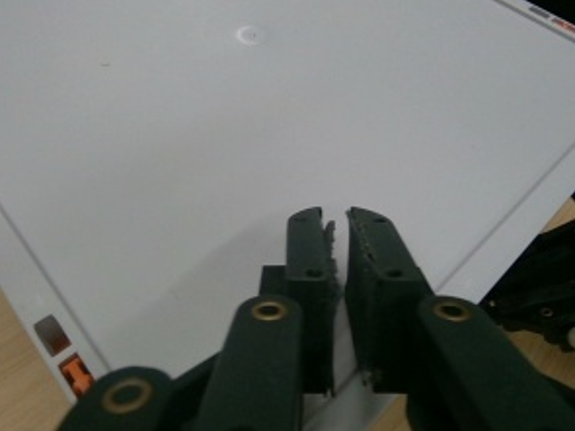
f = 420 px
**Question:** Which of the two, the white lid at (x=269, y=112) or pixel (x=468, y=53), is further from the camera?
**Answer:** Pixel (x=468, y=53) is further away.

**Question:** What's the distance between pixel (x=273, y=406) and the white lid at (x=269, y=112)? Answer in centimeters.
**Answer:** Just about 12 cm.

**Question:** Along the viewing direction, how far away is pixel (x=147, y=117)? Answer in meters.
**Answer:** 0.14 m.

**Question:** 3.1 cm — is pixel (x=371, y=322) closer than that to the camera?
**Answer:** no

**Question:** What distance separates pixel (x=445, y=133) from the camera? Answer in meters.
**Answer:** 0.15 m.

